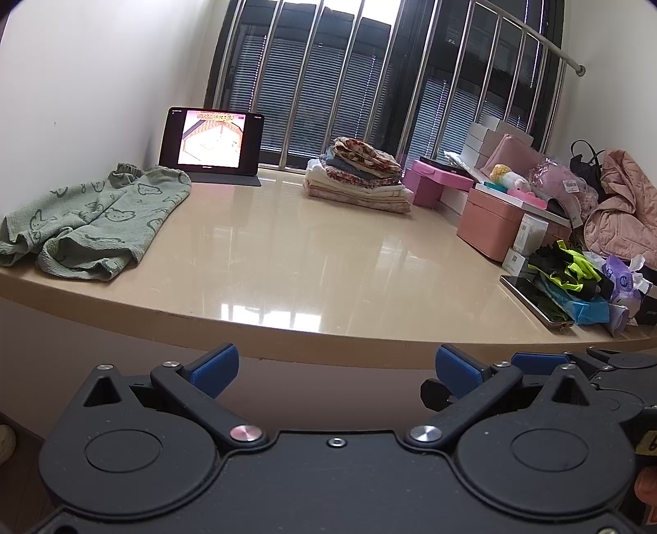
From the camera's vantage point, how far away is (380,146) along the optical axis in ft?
3.400

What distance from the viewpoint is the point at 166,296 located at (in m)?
0.273

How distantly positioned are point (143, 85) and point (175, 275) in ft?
1.949

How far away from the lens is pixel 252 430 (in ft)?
0.197

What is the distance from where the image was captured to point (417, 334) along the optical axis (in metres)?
0.315

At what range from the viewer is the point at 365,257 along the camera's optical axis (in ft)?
1.543

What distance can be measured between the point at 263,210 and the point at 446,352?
50.7cm

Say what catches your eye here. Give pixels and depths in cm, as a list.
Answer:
- table (288, 255): 41.8 cm
- green garment (95, 218): 35.1 cm

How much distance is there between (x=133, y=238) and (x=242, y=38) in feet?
2.841

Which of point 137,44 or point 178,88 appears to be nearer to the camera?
point 137,44

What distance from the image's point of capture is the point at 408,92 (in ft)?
3.015

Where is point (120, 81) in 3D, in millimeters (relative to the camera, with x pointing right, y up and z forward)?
(-463, 402, 438)

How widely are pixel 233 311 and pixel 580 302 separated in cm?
55.7

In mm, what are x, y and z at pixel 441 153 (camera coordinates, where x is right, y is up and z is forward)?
(373, 419, 1013)

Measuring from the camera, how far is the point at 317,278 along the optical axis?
1.241ft

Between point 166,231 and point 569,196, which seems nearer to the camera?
point 166,231

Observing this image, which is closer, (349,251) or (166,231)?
(166,231)

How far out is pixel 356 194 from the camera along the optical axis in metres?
0.730
